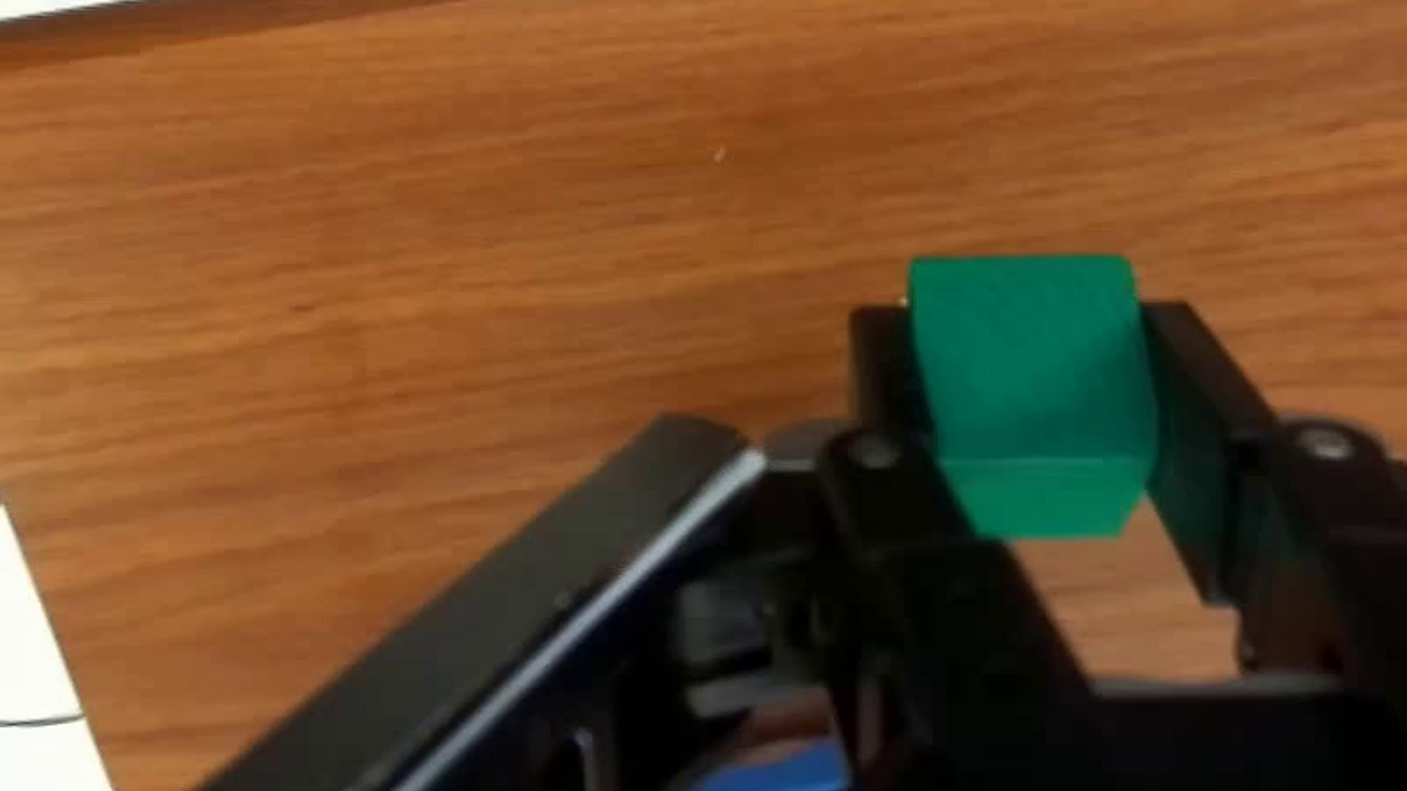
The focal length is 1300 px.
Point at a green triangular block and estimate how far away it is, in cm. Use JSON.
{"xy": [1032, 376], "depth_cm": 15.5}
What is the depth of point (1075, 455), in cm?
14.9
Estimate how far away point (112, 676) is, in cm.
27.3
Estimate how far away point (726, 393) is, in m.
0.25
